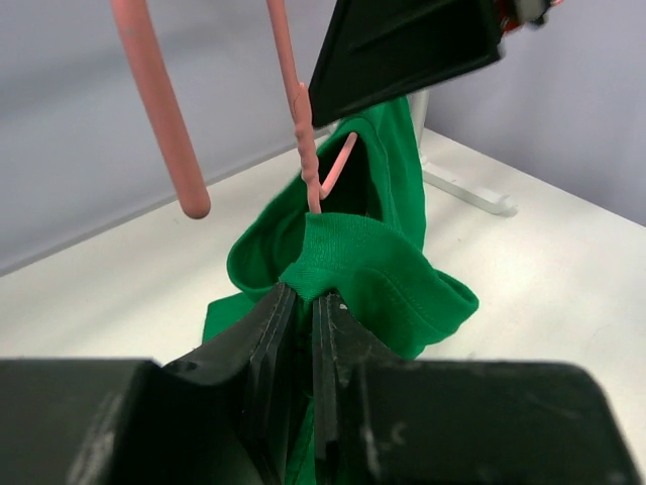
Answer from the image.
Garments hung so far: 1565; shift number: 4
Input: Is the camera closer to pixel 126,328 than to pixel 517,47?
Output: Yep.
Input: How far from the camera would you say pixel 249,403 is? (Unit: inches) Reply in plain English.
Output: That's 2.5 in.
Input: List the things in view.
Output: Green cloth, pink hanger-like rods, black gripper parts, white surface, grey panels
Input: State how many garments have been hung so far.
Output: So far, 1565 garments have been hung.
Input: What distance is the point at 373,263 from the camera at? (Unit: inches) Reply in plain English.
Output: Around 5.9 in.
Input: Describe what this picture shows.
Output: A black gripper pinches a piece of green fabric near pink rods, above a white surface with plain grey panels behind it.
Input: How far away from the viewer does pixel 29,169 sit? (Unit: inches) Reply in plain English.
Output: Around 19.1 in.
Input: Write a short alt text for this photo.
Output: Black gripper holding green fabric by pink rods
